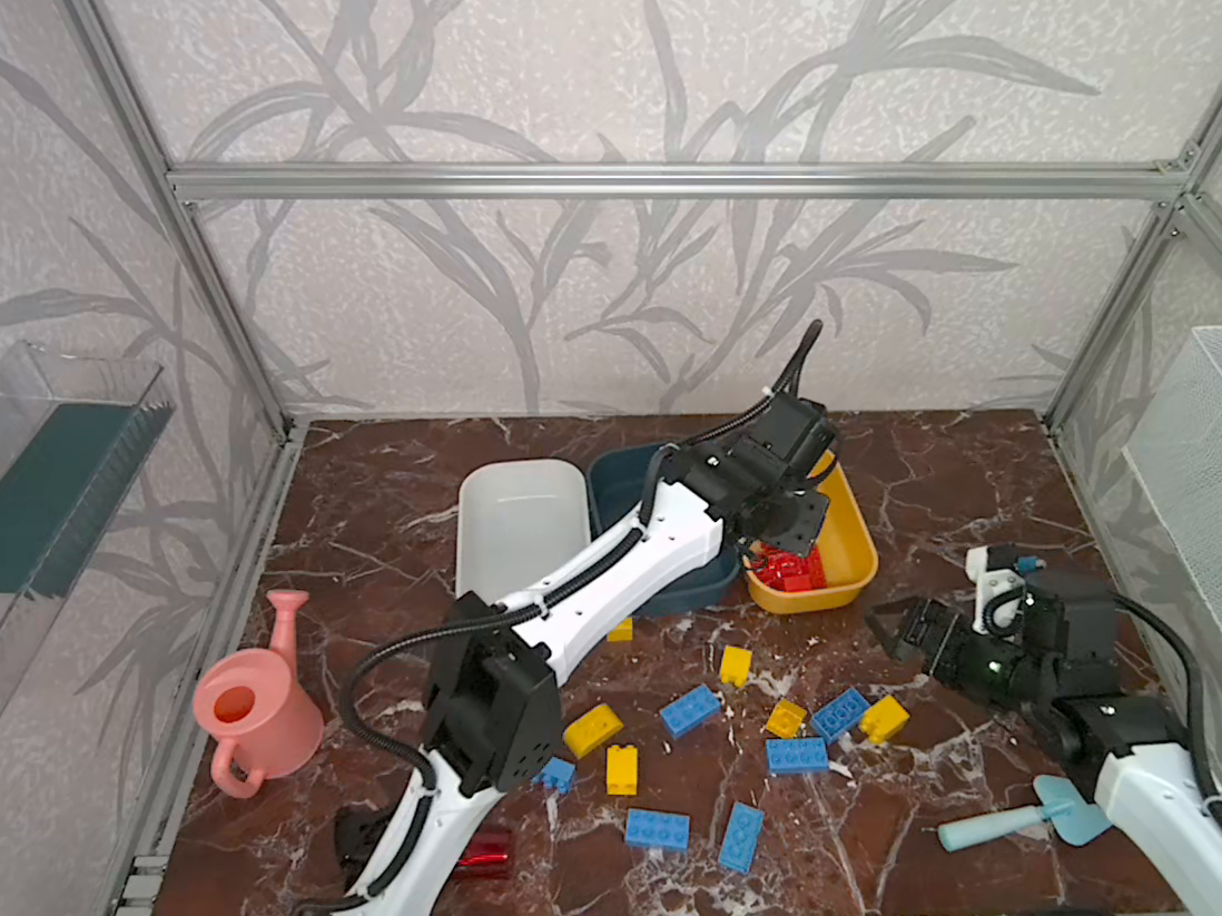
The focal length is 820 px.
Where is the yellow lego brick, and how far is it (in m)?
(621, 765), 0.869 m
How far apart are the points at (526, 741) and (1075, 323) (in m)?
1.002
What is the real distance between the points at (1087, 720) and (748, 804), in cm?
38.4
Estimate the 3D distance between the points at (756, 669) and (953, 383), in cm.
57.2
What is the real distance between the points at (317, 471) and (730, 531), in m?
0.752
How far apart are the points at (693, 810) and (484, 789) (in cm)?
36.0
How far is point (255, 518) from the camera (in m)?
1.176
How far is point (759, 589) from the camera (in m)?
0.970
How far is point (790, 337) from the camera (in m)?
1.173
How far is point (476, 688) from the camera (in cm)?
58.7
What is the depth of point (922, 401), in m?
1.264
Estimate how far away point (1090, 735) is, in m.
0.583
